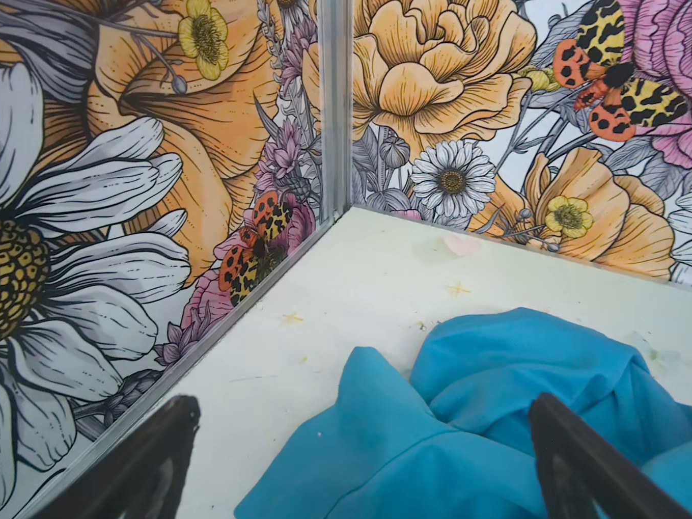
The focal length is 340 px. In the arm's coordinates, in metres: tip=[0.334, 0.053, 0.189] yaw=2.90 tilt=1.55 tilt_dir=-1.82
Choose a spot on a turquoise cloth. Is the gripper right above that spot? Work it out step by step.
Turquoise cloth: at (414, 459)
Going straight down, the gripper lands: below the picture
Gap right in the picture ≈ 0.032 m
Gap up in the picture ≈ 0.048 m
Picture right, in the arm's axes = (cos(yaw), sin(yaw)) = (cos(2.90), sin(2.90)) = (-0.971, 0.239)
Picture up, in the arm's axes = (-sin(yaw), cos(yaw)) = (-0.239, -0.971)
Move = gap right · picture right + gap up · picture up = 0.032 · (-0.971, 0.239) + 0.048 · (-0.239, -0.971) = (-0.043, -0.039) m
New position = tip + move = (0.334, 0.053) + (-0.043, -0.039) = (0.291, 0.014) m
Length of the move = √((-0.043)² + (-0.039)²) = 0.058 m
Lined up (within 0.02 m)? 0.058 ≥ 0.02, so no
